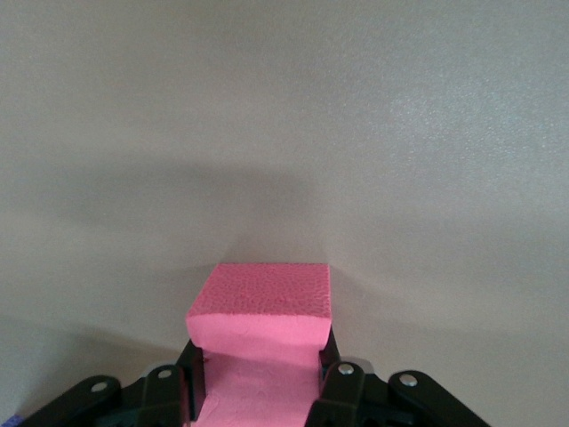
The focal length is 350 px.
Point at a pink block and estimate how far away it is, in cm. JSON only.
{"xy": [260, 318], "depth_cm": 12.2}
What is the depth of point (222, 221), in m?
0.181
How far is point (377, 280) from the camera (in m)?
0.181
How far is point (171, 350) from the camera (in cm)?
19.6
